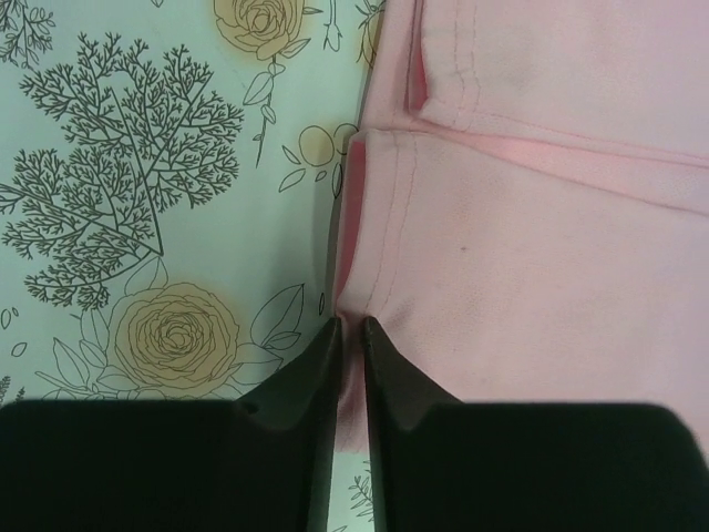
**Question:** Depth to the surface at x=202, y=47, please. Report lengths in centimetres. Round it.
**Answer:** Roughly 13 centimetres.

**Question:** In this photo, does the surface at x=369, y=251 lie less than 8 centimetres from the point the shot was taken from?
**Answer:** No.

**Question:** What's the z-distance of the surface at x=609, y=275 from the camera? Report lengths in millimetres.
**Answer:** Roughly 165 millimetres.

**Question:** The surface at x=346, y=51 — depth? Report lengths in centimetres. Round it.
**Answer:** Roughly 13 centimetres.

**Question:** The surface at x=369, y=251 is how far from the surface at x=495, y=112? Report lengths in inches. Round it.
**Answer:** Roughly 2 inches.

